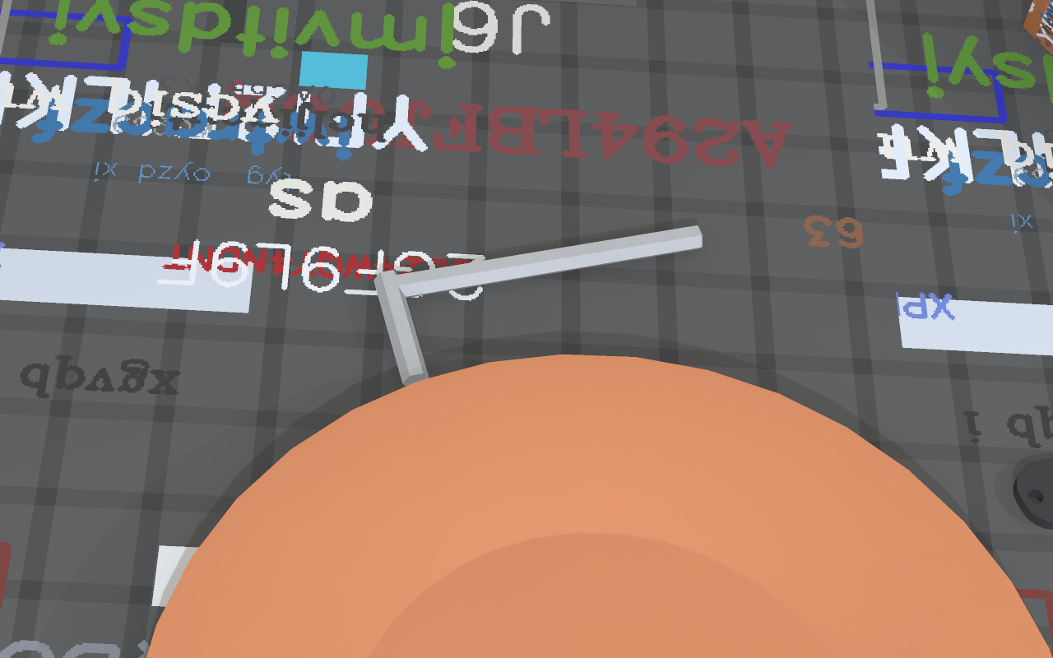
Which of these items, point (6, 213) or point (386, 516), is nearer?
point (386, 516)

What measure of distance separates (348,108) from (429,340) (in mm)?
81

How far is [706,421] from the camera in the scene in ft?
1.69

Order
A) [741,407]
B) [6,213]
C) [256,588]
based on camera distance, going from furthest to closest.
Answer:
[6,213] → [741,407] → [256,588]

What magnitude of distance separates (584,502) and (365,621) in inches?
2.42

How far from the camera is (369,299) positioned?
54.4 centimetres

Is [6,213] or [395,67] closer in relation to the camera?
[6,213]

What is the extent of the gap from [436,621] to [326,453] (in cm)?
4.8

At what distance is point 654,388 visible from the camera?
51.8 cm

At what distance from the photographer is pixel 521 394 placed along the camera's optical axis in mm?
515

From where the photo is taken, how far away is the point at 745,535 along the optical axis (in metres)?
0.50

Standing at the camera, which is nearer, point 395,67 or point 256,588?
point 256,588

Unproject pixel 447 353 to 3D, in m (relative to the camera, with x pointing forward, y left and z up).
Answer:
(0.536, 0.020, -0.006)

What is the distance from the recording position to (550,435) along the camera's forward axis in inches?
20.09

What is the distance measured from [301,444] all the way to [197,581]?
0.04 metres

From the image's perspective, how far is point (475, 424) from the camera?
0.51m

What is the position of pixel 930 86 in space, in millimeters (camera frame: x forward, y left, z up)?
(604, -116, 70)

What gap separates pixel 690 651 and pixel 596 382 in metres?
0.07

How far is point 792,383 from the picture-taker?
539 millimetres

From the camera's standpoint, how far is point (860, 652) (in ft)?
1.60

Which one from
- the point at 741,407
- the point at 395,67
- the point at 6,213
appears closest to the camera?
the point at 741,407

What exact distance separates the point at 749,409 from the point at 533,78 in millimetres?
130

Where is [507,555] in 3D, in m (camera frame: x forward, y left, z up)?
(0.498, 0.005, -0.054)
